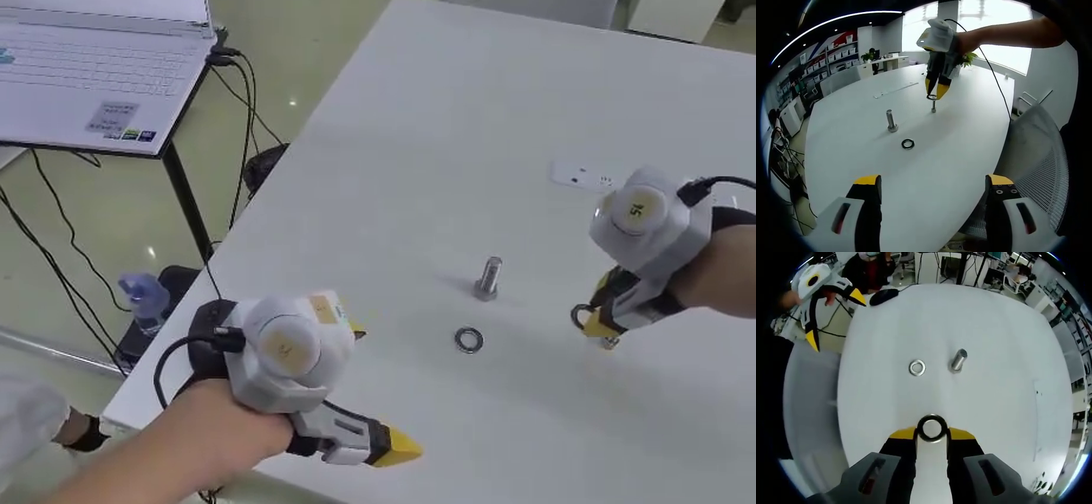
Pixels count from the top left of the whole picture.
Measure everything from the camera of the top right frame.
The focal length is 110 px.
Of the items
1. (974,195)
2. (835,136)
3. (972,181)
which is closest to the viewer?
(974,195)

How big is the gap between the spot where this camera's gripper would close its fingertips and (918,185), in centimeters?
10.8

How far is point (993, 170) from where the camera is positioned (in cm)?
22.9

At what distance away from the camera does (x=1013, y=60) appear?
143.3cm

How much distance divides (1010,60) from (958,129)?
234.7 centimetres

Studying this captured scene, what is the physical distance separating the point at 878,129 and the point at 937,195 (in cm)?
25.9

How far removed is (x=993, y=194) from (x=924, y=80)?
75.8 cm

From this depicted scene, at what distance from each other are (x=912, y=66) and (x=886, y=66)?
1.556 m

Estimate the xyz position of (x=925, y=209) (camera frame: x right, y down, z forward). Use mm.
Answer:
(-9, 149, 165)

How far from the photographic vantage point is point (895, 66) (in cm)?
241.1

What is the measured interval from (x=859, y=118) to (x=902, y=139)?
0.724 ft

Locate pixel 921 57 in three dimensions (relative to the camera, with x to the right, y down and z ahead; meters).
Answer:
(-0.266, -2.117, 2.812)

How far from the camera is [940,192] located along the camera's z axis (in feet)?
0.633

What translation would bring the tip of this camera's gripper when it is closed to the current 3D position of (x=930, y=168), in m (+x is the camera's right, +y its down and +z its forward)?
(-0.002, 0.030, 0.120)

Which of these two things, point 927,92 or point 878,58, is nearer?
point 927,92

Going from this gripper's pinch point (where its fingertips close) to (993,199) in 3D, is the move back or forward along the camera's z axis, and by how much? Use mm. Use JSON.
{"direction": "back", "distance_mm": 52}

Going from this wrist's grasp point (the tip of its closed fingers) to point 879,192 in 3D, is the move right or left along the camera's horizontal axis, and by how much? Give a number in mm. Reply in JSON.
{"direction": "left", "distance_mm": 51}

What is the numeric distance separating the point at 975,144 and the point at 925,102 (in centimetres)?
28.0

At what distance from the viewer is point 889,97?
504mm

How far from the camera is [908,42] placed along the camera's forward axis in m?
2.763

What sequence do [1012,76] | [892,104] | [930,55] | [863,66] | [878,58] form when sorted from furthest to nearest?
[878,58] > [863,66] > [1012,76] > [892,104] > [930,55]

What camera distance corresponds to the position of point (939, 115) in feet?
1.295

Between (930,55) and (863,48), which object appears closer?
(930,55)

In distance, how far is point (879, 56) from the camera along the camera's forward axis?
2267mm

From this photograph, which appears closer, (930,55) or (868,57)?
(930,55)

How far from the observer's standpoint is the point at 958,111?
424 mm

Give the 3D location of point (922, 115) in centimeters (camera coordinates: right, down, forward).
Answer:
(-2.6, -4.5, 38.9)
